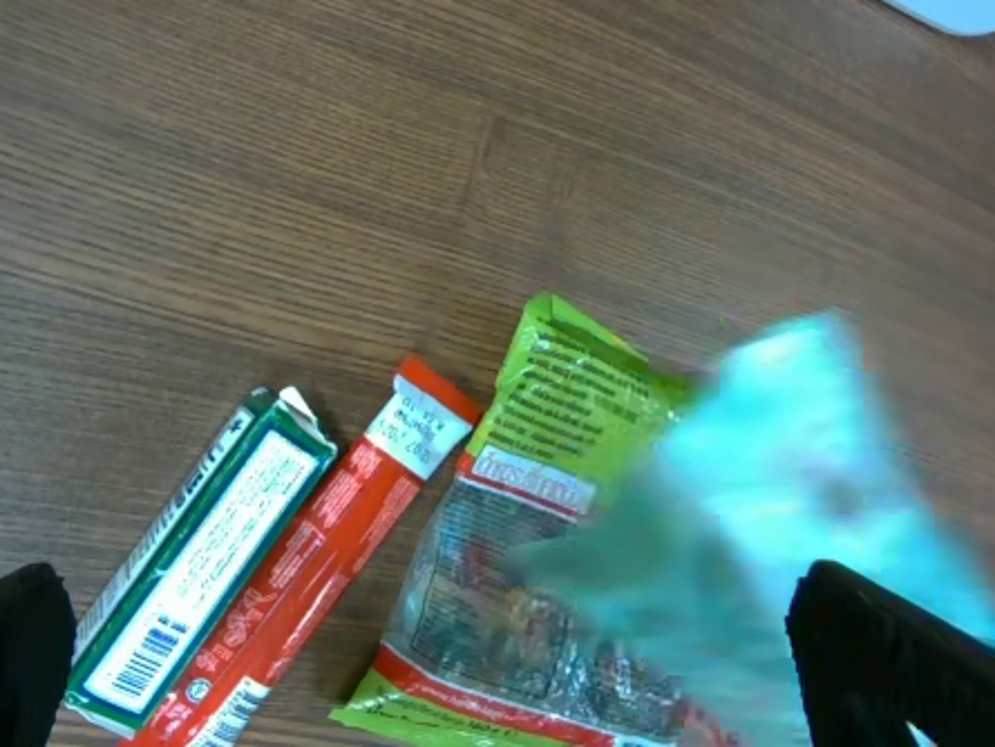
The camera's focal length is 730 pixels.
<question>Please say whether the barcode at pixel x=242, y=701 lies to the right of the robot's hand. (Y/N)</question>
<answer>N.</answer>
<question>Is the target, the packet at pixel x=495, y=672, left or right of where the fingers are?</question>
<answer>Right.</answer>
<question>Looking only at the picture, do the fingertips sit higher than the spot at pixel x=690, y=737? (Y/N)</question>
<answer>Y.</answer>
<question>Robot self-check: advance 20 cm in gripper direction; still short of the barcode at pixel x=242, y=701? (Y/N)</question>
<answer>N.</answer>
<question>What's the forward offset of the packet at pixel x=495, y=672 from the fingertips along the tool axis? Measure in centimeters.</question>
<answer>10 cm.</answer>
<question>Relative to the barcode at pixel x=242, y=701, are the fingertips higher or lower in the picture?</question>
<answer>Higher.</answer>
